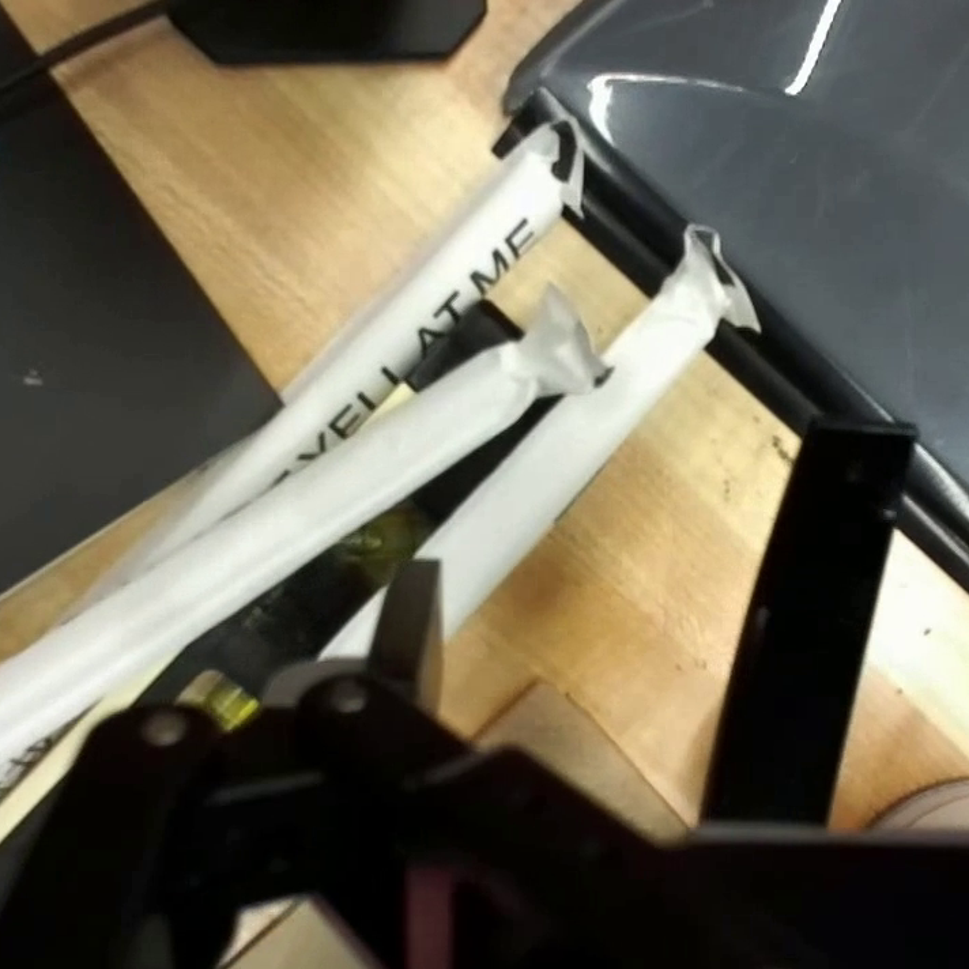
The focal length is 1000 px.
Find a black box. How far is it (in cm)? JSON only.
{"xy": [46, 368], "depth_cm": 19.2}
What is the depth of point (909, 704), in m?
0.237
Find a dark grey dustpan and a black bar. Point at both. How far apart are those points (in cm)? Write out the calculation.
Dark grey dustpan: at (889, 219), depth ~ 22.0 cm
Black bar: at (814, 614), depth ~ 14.2 cm
Gap in the image plane ~ 8.6 cm
Depth gap = 22.0 - 14.2 = 7.8 cm
Distance = sqrt(gap in the image plane**2 + depth gap**2) = sqrt(8.6**2 + 7.8**2) = 11.6 cm
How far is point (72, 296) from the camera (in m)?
0.195
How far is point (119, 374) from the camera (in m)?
0.196
